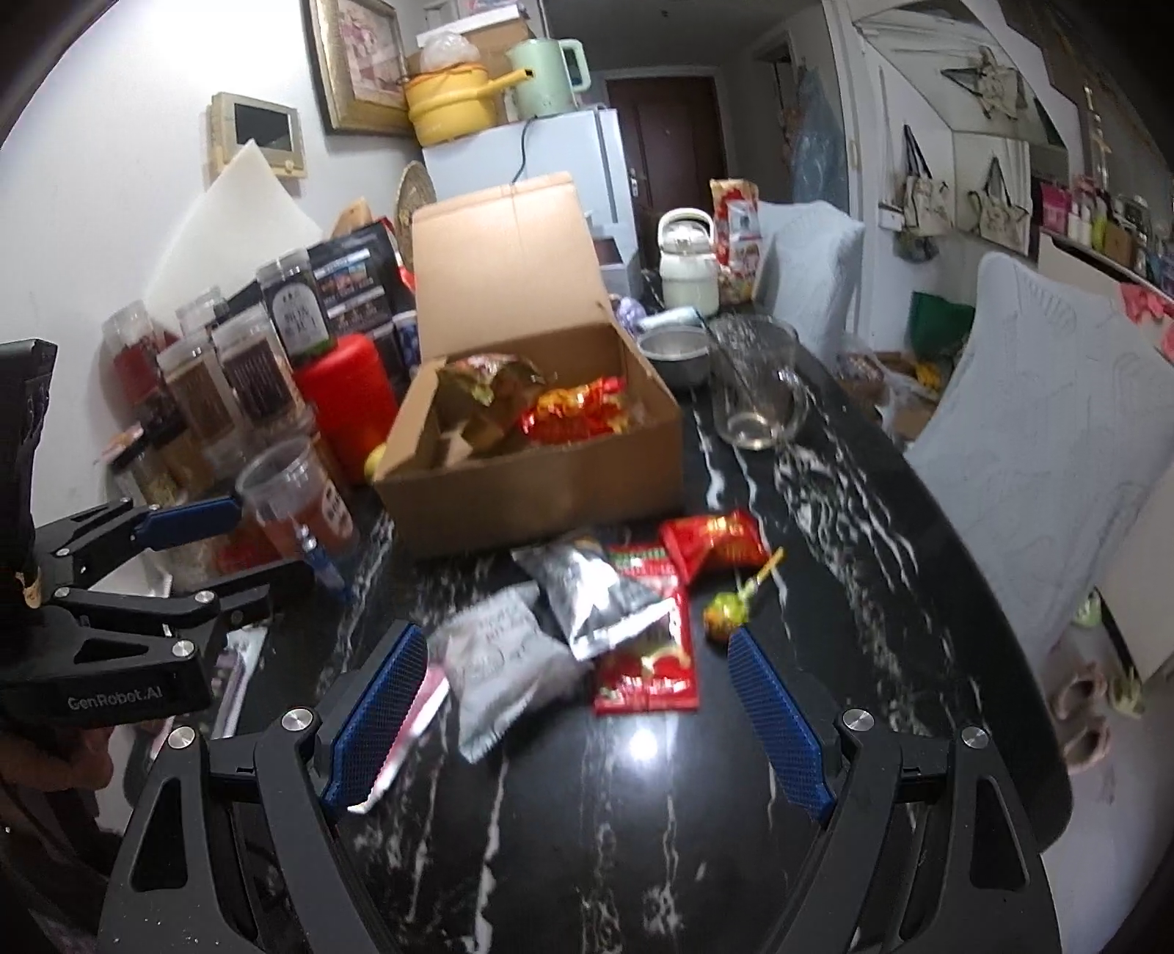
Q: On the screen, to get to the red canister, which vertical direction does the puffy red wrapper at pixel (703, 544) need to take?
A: up
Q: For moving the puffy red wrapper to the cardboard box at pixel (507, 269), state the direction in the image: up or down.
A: up
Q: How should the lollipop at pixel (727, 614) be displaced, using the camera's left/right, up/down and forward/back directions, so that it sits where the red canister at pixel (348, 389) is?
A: left: 33 centimetres, up: 18 centimetres, forward: 16 centimetres
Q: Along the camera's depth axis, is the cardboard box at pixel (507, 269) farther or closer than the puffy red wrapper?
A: farther
